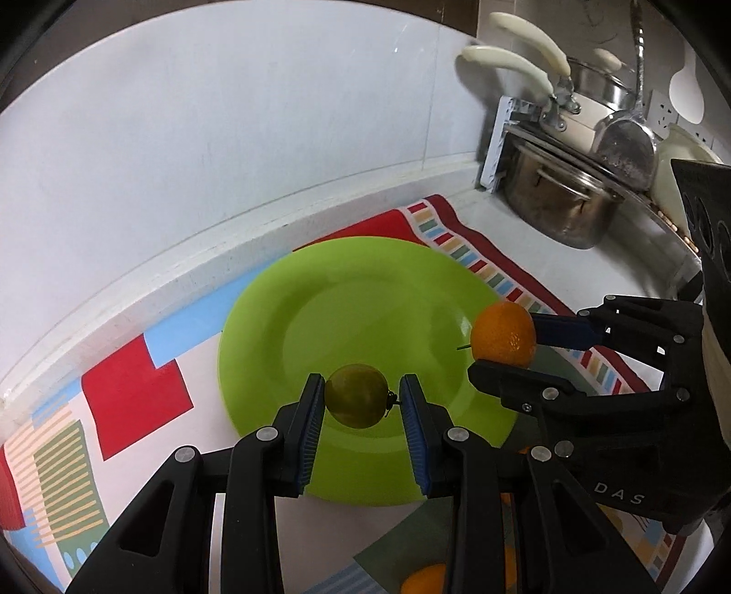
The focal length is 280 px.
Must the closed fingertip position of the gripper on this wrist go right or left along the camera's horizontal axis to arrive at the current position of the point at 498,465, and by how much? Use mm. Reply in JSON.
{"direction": "right", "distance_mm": 39}

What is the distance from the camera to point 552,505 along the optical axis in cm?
4.2

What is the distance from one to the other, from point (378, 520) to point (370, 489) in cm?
2.7

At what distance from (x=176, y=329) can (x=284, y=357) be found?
102 millimetres

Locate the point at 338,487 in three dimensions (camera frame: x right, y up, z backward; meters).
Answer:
(-0.013, -0.096, -0.130)

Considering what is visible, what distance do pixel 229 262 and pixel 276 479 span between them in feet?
0.665

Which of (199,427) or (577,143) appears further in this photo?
(577,143)

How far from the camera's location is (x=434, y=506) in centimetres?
13.6

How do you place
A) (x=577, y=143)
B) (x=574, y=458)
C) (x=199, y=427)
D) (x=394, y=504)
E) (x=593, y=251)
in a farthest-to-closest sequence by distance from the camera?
(x=593, y=251), (x=577, y=143), (x=199, y=427), (x=394, y=504), (x=574, y=458)

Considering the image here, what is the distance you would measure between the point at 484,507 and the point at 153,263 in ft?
0.836

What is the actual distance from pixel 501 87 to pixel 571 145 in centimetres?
14.9

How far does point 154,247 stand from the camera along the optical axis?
6.96 inches

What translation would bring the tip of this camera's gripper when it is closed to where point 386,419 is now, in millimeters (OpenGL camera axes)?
(16, -35, -38)

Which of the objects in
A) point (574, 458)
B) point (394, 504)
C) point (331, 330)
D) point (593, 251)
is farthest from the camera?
point (593, 251)

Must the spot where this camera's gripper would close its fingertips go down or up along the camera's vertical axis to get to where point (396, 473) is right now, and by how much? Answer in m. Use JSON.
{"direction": "down", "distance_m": 0.057}

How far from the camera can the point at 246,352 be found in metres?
0.182

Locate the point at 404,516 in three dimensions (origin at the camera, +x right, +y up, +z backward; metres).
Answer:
(0.025, -0.122, -0.132)

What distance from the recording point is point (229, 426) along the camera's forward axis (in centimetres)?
16.3

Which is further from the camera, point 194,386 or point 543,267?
point 543,267

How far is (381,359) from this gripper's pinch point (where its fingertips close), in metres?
0.068

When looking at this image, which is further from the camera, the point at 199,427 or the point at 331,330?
the point at 331,330

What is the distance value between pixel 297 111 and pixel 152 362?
0.237m

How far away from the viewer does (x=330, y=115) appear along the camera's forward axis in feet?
0.670

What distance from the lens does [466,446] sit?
0.070 metres

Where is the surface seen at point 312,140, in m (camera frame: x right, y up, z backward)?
(-0.044, 0.150, -0.212)

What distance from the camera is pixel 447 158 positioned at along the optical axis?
34.1 cm

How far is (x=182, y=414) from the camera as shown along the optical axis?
0.538 ft
